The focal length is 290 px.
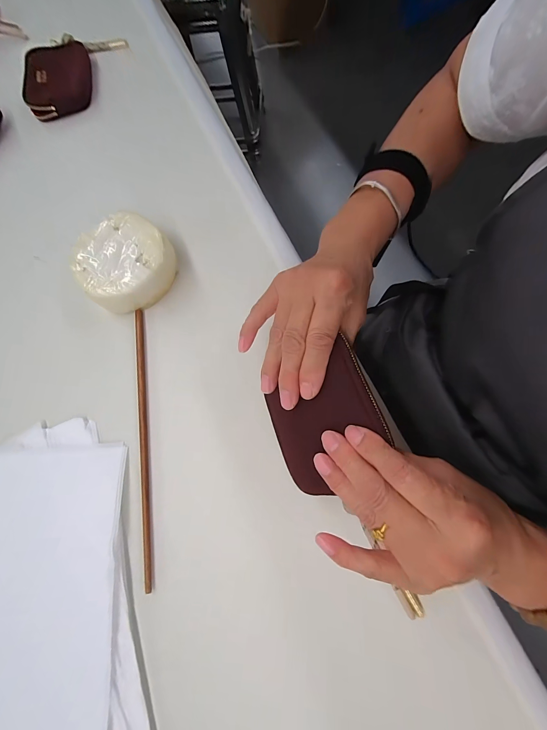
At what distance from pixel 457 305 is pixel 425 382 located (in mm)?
87

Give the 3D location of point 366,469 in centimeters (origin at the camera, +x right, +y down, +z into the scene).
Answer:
(5.5, 6.3, 17.4)

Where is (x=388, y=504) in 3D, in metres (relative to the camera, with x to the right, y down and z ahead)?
(0.064, 0.078, 0.162)

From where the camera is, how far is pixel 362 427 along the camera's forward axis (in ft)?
0.622

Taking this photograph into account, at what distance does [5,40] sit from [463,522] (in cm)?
81.2

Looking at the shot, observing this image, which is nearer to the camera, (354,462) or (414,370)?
(354,462)

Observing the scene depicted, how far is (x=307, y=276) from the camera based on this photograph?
8.05 inches

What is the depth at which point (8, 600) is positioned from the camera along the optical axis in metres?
0.500

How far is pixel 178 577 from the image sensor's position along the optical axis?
249mm

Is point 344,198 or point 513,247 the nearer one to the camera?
point 513,247

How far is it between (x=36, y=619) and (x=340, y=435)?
0.652 metres

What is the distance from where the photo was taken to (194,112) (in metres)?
0.386

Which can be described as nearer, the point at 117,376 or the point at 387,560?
the point at 387,560

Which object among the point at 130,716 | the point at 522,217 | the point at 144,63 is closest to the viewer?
the point at 522,217

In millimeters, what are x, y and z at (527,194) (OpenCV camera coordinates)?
(135, -91, 155)

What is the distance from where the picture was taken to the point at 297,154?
1.340 m

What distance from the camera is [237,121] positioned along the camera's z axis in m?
1.502

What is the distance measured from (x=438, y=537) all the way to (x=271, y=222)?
0.316m

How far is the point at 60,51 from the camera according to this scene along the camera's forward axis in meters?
0.403

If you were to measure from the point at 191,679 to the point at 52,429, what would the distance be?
0.788ft

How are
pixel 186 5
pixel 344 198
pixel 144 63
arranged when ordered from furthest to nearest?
1. pixel 344 198
2. pixel 186 5
3. pixel 144 63

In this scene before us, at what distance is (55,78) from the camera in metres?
0.388

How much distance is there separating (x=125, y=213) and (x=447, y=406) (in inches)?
14.52
